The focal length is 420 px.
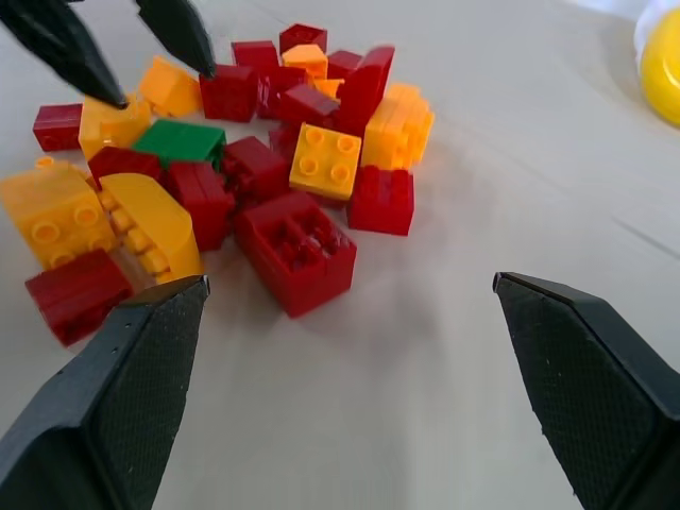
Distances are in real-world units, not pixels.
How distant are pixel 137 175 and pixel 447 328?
6.06 inches

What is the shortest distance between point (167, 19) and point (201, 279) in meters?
0.18

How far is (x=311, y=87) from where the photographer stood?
0.25m

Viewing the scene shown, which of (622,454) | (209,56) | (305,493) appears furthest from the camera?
(209,56)

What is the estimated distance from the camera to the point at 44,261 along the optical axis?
0.17 metres

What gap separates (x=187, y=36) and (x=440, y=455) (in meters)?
0.23

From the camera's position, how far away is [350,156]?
20.9 cm

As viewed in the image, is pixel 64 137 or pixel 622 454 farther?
pixel 64 137

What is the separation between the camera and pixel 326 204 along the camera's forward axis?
0.730 feet

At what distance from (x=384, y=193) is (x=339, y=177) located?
2.5 centimetres

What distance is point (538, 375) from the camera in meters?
0.08

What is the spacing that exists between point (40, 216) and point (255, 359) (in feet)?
0.33

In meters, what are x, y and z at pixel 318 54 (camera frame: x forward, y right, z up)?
(0.287, -0.010, 0.137)

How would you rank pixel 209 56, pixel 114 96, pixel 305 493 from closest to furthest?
1. pixel 305 493
2. pixel 114 96
3. pixel 209 56

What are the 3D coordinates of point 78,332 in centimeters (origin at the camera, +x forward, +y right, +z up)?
(16.0, -9.9, -3.0)

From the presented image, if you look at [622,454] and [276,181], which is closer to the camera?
[622,454]

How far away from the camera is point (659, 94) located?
0.35m

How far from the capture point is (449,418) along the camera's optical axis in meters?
0.16

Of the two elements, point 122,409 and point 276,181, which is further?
point 276,181

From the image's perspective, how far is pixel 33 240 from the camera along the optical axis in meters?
0.17

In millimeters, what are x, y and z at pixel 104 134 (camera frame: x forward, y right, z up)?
(216, -119, 62)

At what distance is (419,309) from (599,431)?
0.13 m

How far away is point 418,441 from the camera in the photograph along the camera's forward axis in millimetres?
151
